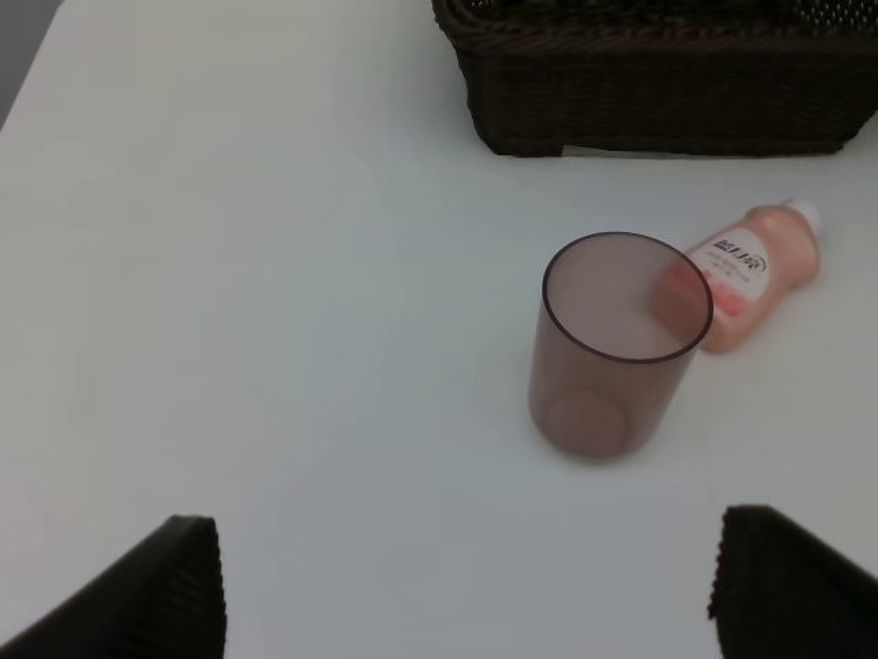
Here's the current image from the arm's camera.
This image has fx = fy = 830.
How long is a straight line from the fingertips to the cup located at (616,343), in mm? Leave out the unit.
Answer: 272
What forward distance along the gripper's pointing direction separates the fingertips from the dark basket located at (657,96), in mm? Leave out the unit.
Answer: 391
up or down, tool frame, gripper line to the dark basket located at (657,96), how far
Use mm. Leave out the unit. Positive means up.
Answer: 13
How much do the fingers need to go left or right to get in line with the pink bottle located at (748,268), in mm? Leave out the unit. Count right as positive.
Answer: 151
how far away is the pink bottle located at (748,268) from the camera in this shot
Use mm. Leave out the unit.
Answer: 423
Which direction, left or right, aligns the end effector with the dark basket located at (657,96)?
Answer: right
